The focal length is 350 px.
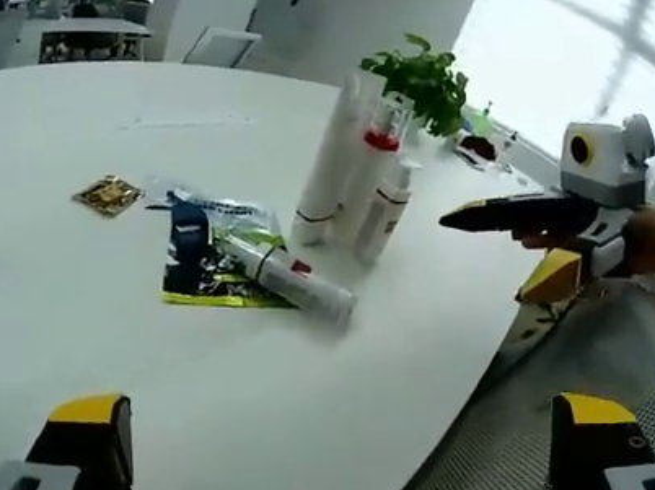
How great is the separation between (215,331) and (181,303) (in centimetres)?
3.6

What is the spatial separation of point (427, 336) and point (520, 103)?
8.007 feet

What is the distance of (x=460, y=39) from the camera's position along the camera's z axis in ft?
7.129

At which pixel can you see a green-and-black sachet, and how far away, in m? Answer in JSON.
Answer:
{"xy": [202, 262], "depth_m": 0.290}

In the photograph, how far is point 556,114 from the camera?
191.4 centimetres

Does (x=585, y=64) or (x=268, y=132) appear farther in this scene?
(x=585, y=64)

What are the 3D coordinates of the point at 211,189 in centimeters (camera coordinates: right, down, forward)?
(-14.2, -6.7, 39.9)

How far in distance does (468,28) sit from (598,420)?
9.395 ft

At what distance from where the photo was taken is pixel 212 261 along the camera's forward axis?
0.967ft

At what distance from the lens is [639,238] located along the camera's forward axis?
197 millimetres

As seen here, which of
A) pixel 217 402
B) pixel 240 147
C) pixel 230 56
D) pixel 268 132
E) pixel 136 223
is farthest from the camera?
pixel 230 56

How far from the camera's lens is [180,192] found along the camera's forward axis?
367mm

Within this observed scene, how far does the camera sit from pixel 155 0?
2.260m

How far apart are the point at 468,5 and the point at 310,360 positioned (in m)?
2.842

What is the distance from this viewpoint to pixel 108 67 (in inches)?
29.38

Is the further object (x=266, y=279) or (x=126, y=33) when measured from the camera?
(x=126, y=33)

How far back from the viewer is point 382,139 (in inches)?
13.40

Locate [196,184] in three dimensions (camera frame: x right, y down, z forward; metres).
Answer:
(-0.160, -0.073, 0.396)
